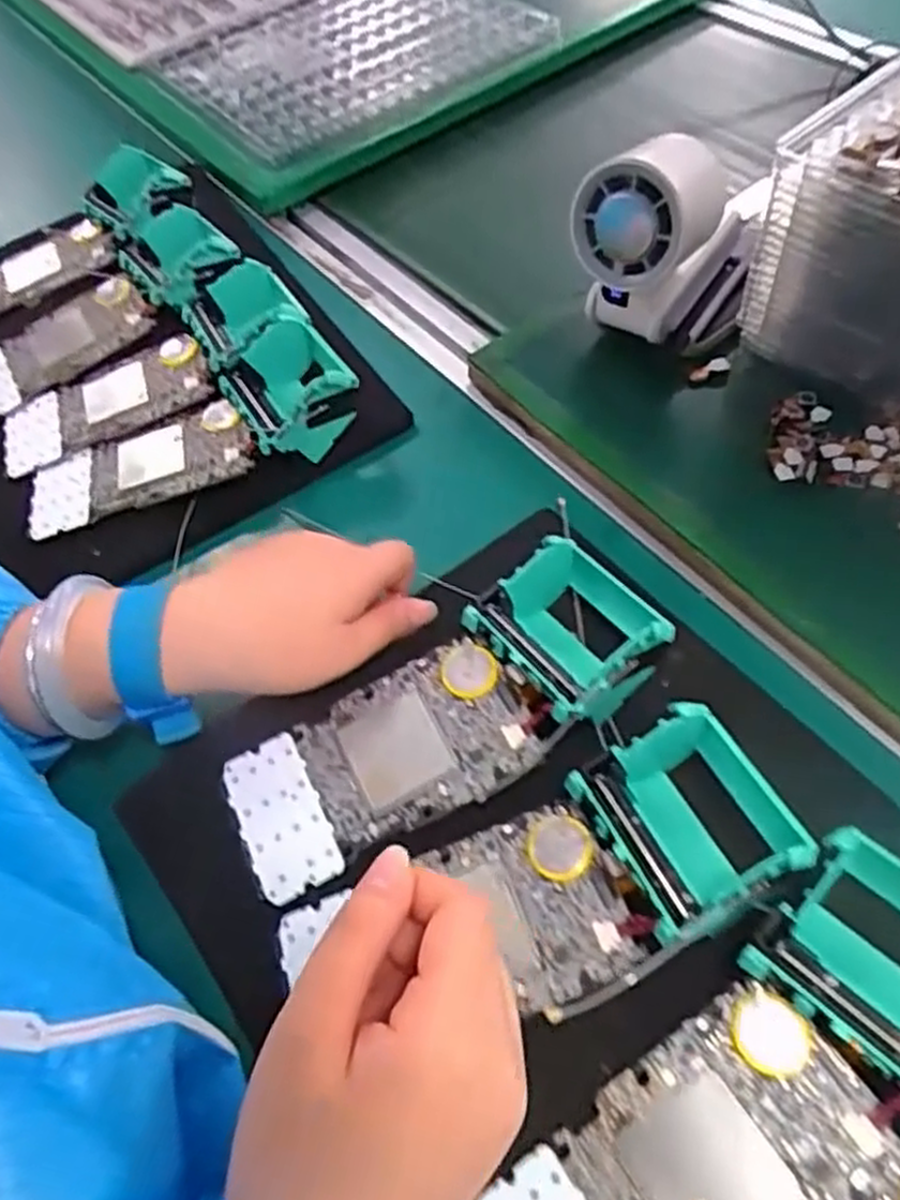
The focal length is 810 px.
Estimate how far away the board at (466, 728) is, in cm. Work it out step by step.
Endpoints: (250, 868), (637, 594)
True size ≈ 20.2 cm
Apparent size = sqrt((637 - 250)^2 + (868 - 594)^2) = 474 px
Distance from the camera = focal length * true size / apparent size = 810 * 20.2 / 474 = 34.5 cm
